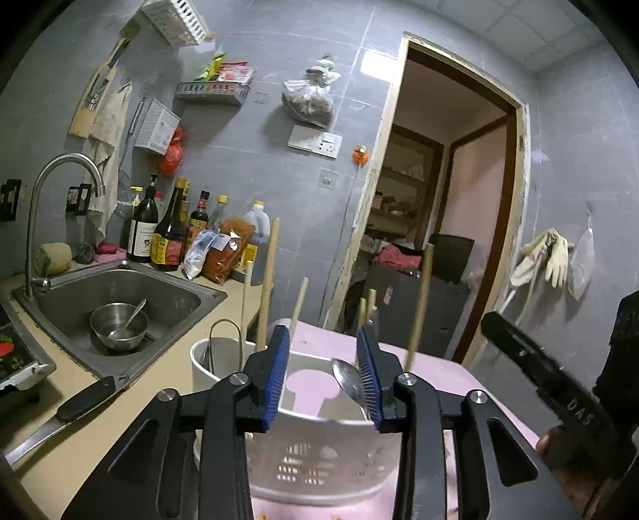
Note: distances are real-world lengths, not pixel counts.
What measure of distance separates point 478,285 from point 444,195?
1.022 meters

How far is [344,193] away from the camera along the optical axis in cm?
79.4

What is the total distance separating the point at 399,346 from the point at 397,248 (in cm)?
90.9

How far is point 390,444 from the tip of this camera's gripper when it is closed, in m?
0.098

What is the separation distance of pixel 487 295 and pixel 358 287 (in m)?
1.013

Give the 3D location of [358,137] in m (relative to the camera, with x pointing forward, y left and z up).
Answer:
(0.760, -0.130, 0.461)

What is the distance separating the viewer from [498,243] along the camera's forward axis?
3.073 ft

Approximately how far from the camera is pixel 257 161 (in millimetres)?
756

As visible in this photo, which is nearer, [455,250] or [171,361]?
[171,361]

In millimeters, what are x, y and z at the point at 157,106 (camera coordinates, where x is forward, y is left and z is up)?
(505, 504, 504)

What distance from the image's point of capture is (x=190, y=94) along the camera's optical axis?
23.86 inches

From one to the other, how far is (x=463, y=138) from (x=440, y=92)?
0.443 metres

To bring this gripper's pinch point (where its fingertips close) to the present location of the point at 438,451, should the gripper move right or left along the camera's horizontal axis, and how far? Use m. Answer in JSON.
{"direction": "right", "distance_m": 0.031}

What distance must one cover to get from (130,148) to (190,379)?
0.701m

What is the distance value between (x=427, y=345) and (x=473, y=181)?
1.195 m

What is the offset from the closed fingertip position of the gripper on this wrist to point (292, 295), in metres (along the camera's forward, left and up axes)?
(0.711, 0.096, -0.055)

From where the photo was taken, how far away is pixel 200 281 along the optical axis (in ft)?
2.047

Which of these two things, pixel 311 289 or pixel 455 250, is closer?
pixel 311 289

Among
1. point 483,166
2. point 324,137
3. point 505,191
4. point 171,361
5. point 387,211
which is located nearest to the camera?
point 171,361

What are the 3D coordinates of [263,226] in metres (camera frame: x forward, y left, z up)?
(0.724, 0.174, 0.132)

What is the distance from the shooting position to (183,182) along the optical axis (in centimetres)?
58.4

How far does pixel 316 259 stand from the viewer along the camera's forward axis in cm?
82.6

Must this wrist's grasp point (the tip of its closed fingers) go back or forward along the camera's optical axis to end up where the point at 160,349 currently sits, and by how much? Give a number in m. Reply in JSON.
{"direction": "forward", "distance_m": 0.149}

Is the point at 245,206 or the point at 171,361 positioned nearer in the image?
the point at 171,361

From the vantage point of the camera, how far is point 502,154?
43.81 inches

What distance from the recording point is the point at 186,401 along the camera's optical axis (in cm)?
6.9

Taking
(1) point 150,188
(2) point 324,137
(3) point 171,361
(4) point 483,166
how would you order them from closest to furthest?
(3) point 171,361
(1) point 150,188
(2) point 324,137
(4) point 483,166
